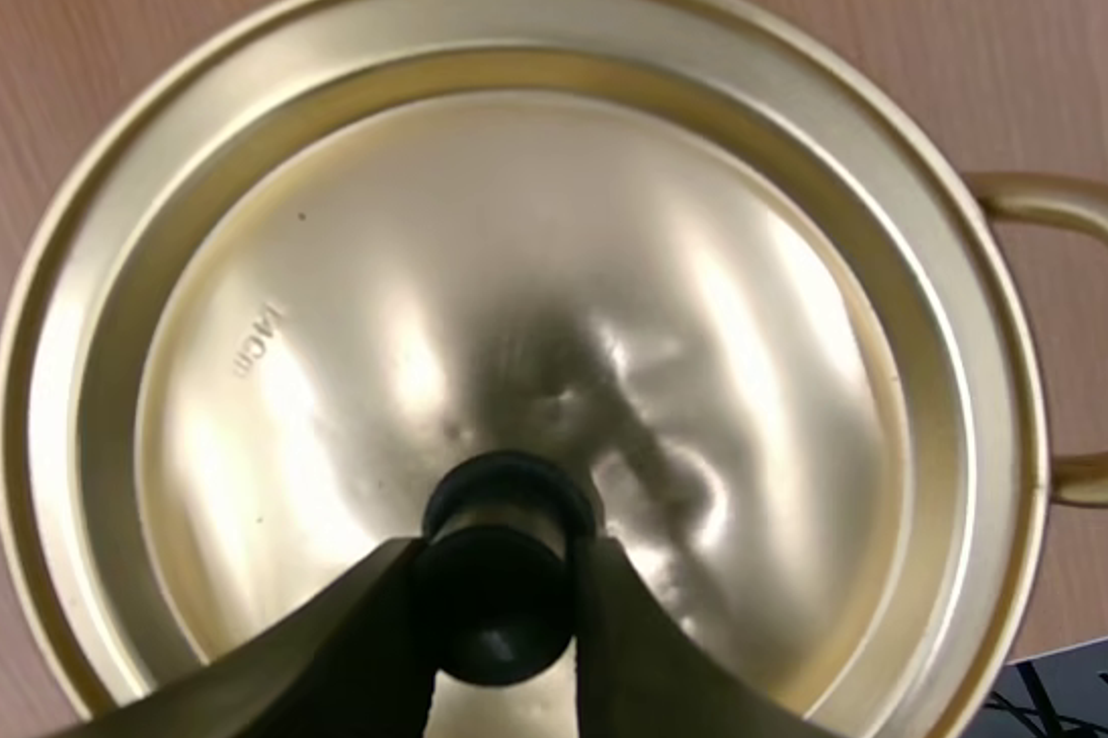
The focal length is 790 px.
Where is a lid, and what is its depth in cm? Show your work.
Position in the image: (558, 205)
Edges: (12, 307), (1034, 385)
Size in pixels = √((1034 - 12)² + (385 - 307)²) = 1025 px
Real size ≈ 16.7 cm
Distance = focal length · real size / size in pixels = 790 · 16.7 / 1025 = 12.9 cm
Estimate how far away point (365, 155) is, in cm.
13.4
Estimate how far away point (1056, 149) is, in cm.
19.0
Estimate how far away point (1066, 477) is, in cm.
12.4
